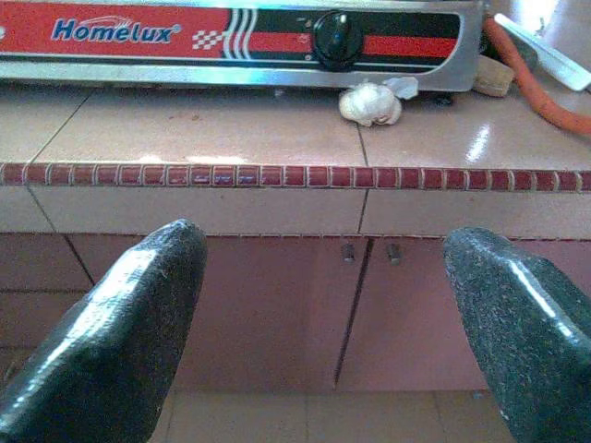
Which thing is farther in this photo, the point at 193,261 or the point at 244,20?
the point at 244,20

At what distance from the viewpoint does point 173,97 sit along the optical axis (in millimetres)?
395

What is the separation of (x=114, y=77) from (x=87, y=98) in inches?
2.24

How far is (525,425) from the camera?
0.068 metres

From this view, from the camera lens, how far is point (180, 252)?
82mm

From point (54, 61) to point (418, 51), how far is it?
0.349 metres

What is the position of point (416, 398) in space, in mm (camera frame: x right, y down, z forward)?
(276, 420, 837)

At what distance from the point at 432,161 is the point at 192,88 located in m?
0.240

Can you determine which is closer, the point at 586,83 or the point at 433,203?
the point at 433,203

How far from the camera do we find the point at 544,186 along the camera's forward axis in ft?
1.024

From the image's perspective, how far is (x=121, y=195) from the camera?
314mm

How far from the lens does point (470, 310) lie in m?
0.087

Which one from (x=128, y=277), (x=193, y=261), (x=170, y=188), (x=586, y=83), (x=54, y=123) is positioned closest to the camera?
(x=128, y=277)

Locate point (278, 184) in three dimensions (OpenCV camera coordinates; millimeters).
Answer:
(-13, -24, 309)

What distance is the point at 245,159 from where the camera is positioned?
319 mm

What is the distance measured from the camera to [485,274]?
80 millimetres

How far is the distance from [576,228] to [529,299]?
0.355 meters

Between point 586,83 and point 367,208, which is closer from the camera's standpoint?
point 367,208

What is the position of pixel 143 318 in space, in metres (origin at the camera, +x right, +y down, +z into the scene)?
(-0.026, 0.018, 0.064)

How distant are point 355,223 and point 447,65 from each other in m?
0.180

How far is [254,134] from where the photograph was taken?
34.6 centimetres

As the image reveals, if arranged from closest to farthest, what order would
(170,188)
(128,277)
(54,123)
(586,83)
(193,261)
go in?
(128,277) → (193,261) → (170,188) → (54,123) → (586,83)

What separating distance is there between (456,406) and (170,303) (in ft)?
3.088
